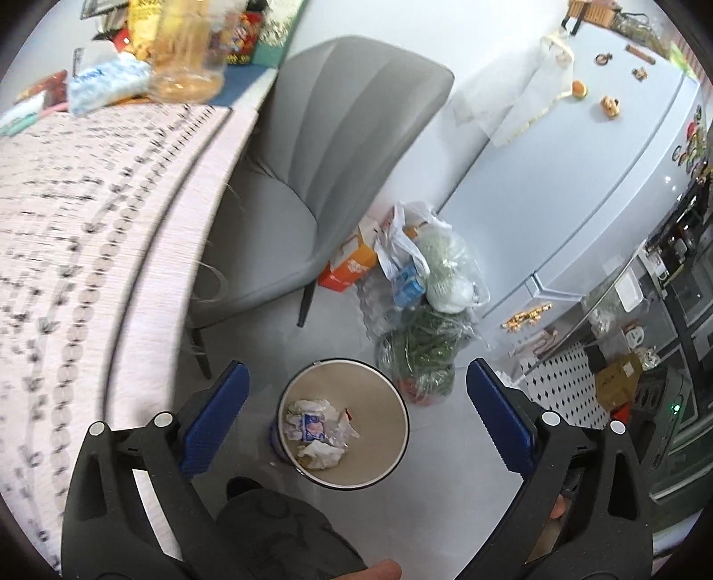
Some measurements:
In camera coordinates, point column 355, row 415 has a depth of 0.606 m.
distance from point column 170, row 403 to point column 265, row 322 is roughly 0.863 m
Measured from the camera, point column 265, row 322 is 0.928 m away.
